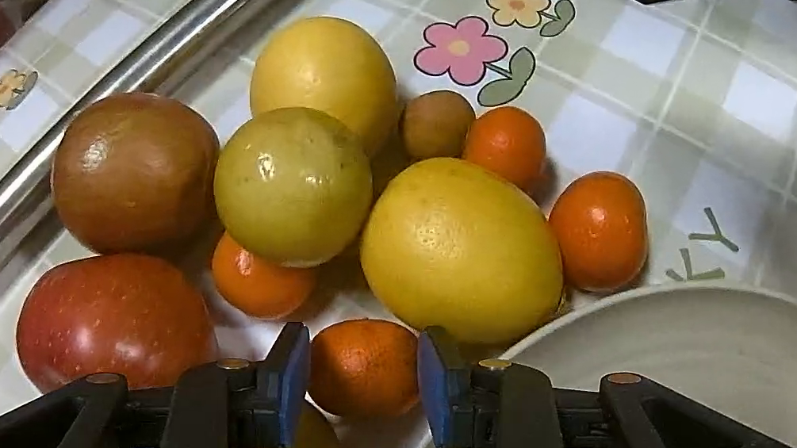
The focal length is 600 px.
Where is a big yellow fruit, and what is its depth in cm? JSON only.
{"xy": [459, 250], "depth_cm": 15.9}
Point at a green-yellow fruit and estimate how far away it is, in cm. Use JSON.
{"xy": [292, 175], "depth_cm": 16.0}
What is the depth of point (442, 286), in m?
0.160
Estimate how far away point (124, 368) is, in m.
0.154
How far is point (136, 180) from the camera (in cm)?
18.4
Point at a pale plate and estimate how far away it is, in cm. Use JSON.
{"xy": [755, 354], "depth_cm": 15.7}
